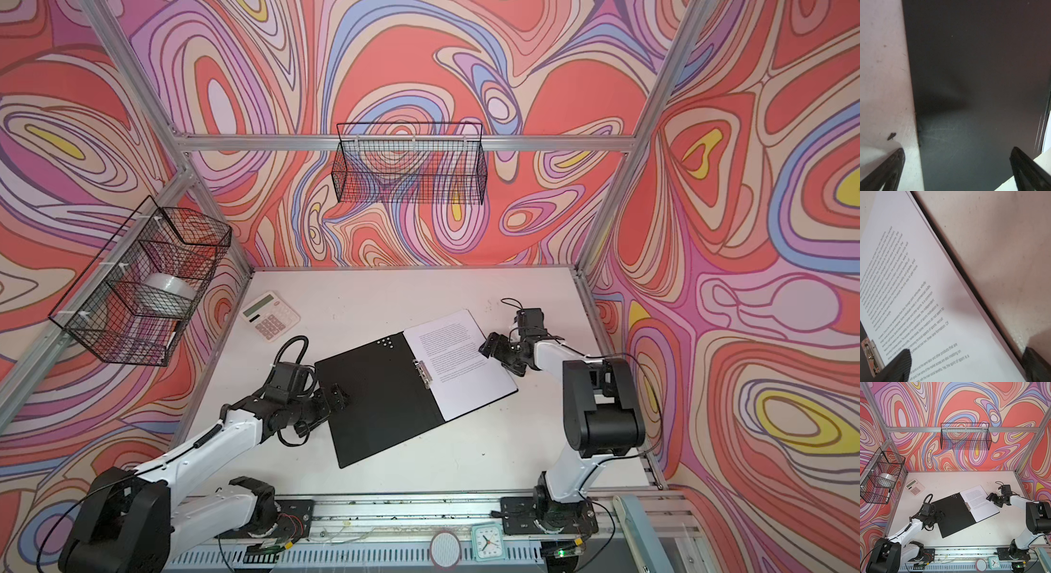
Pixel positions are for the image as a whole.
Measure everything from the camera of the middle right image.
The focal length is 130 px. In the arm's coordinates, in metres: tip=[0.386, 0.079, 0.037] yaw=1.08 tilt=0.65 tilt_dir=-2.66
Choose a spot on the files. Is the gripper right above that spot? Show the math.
Files: pixel (917, 265)
Where the gripper would land: (979, 339)
Error right in the image ≈ -0.076 m
Error up in the image ≈ 0.060 m
Image right, in the arm's axes = (cos(yaw), sin(yaw)) = (cos(1.08), sin(1.08)) = (0.471, 0.882)
Image up, in the arm's axes = (-sin(yaw), cos(yaw)) = (-0.882, 0.471)
Move = error right × image right + error up × image up = -0.076 × (0.471, 0.882) + 0.060 × (-0.882, 0.471) = (-0.089, -0.039) m
Target = tip + move = (0.386, 0.079) + (-0.089, -0.039) = (0.297, 0.040) m
Length of the move = √((-0.089)² + (-0.039)²) = 0.097 m
Lined up (within 0.02 m)? 0.097 ≥ 0.02, so no
